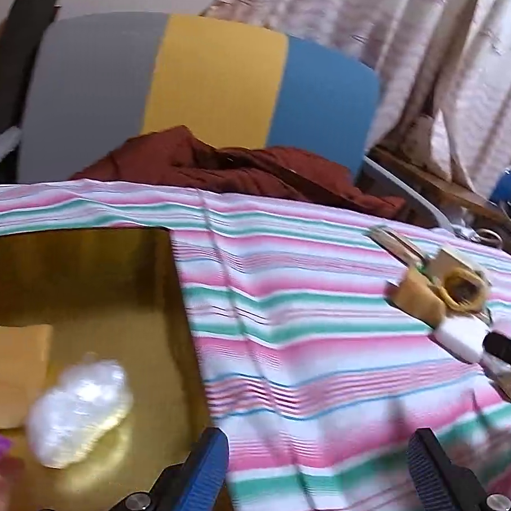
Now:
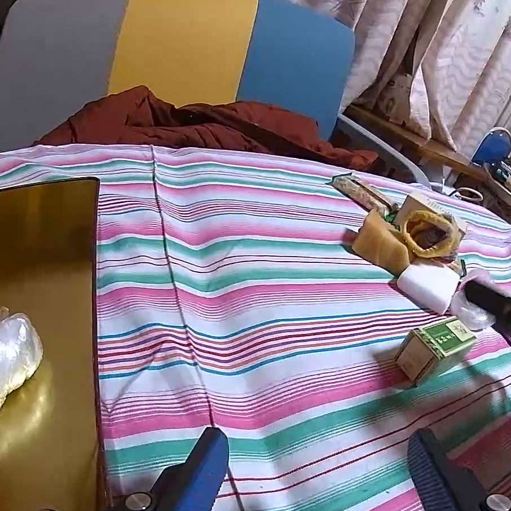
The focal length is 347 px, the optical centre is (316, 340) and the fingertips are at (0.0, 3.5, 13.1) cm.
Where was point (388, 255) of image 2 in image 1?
[426, 309]
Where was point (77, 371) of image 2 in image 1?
[172, 416]
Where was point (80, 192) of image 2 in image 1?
[152, 241]
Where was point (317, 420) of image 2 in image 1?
[377, 460]
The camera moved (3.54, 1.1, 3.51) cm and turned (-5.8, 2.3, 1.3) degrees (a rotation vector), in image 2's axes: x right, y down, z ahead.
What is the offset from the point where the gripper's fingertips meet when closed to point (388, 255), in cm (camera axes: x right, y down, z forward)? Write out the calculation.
Same point in image 1: (426, 309)
Lens distortion: too large to triangulate
Estimated depth ≈ 35.4 cm
Right of the camera ≈ 7.6 cm
Down from the camera ≈ -8.9 cm
From the fingertips = (right, down, depth) - fingertips = (7.6, -8.9, 35.4) - (0.0, 3.5, 13.1) = (7.6, -12.4, 22.3) cm
Between the fingers? no
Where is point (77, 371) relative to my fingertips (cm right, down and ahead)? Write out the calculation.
Same point in image 1: (172, 416)
Lens distortion: too large to triangulate
Estimated depth ≈ 16.8 cm
Right of the camera ≈ -14.1 cm
Down from the camera ≈ 1.9 cm
From the fingertips = (right, down, depth) - fingertips = (-14.1, 1.9, 16.8) - (0.0, 3.5, 13.1) = (-14.1, -1.6, 3.7) cm
Between the fingers? no
